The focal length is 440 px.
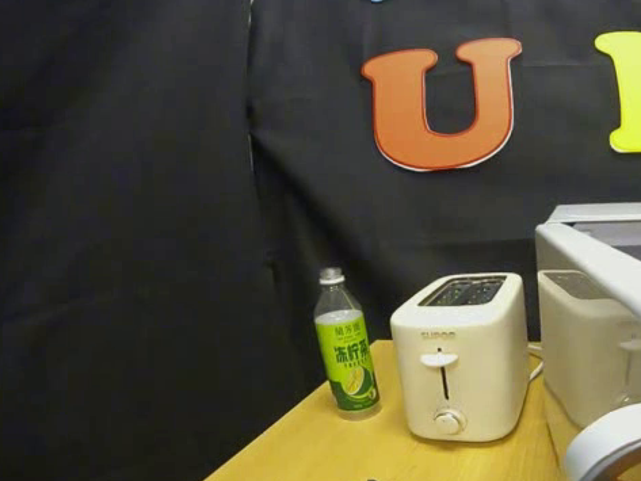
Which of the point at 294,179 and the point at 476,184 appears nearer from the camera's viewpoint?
the point at 476,184

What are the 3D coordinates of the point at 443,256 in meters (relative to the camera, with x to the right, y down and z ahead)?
(0.226, 0.033, 0.773)

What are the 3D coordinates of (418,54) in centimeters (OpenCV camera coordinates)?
(15.7, -42.6, 79.1)

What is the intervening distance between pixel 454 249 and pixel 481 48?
0.460 metres

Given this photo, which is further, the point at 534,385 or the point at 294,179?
the point at 294,179

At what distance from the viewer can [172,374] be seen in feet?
2.460

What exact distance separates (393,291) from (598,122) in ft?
1.749

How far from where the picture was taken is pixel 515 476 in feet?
1.043

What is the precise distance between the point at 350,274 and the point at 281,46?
0.594 meters

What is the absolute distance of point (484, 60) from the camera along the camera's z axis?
737mm

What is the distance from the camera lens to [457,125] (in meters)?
0.767

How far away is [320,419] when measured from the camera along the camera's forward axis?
20.51 inches

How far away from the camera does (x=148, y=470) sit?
681 millimetres

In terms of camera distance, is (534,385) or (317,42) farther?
(317,42)

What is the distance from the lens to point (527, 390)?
0.474 metres

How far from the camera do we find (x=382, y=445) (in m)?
0.434

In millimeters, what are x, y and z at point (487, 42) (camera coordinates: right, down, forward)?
(279, -454, 732)

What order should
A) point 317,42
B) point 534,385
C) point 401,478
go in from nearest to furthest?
point 401,478, point 534,385, point 317,42

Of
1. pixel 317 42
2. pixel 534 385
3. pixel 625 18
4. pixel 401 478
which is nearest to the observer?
pixel 401 478

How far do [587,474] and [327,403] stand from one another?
0.506 m

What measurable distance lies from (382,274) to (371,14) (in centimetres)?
63.8

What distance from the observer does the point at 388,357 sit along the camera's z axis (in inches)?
26.91

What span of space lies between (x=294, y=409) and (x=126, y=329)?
14.33 inches
